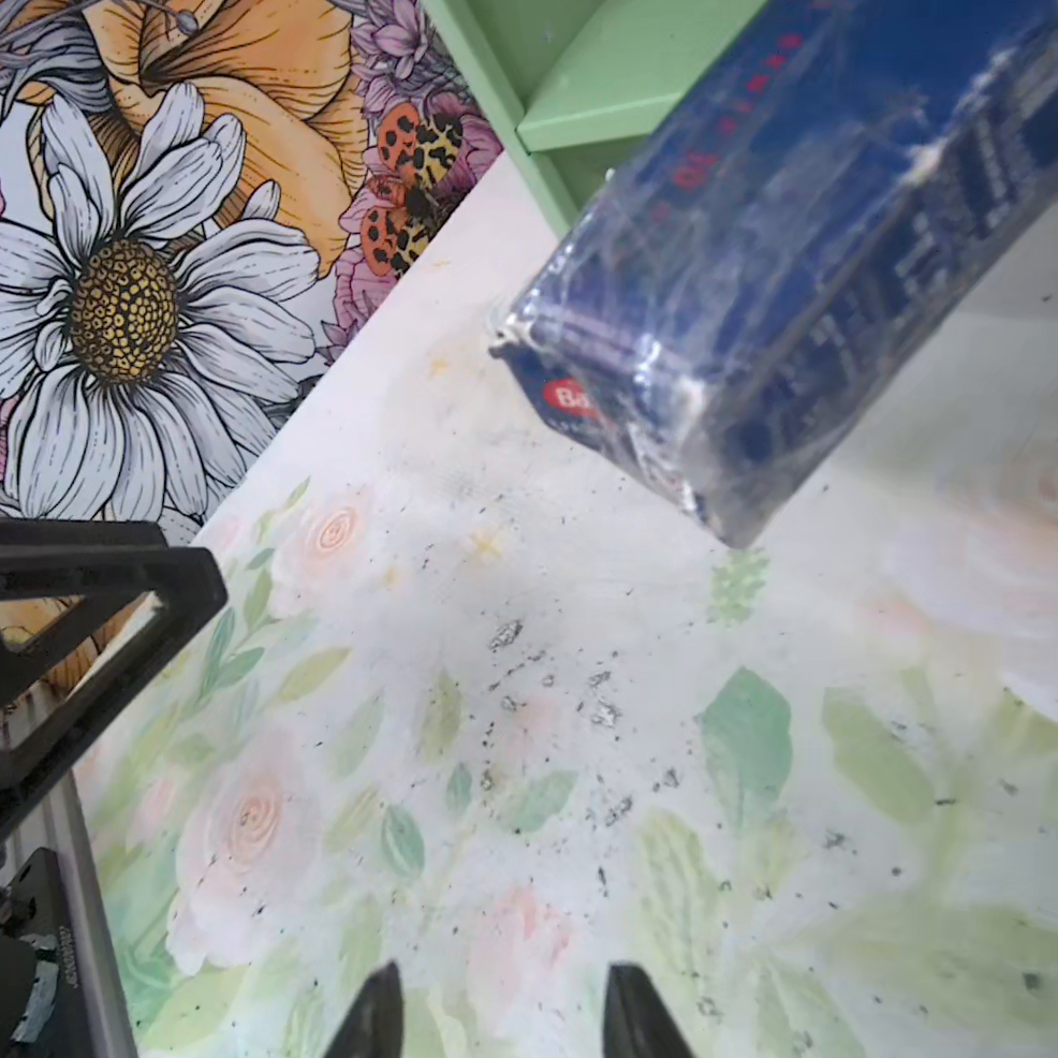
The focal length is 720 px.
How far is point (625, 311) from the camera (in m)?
0.119
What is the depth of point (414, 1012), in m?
0.254
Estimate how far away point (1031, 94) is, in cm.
10.3
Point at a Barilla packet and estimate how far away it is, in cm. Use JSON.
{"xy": [941, 68], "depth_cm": 10.3}
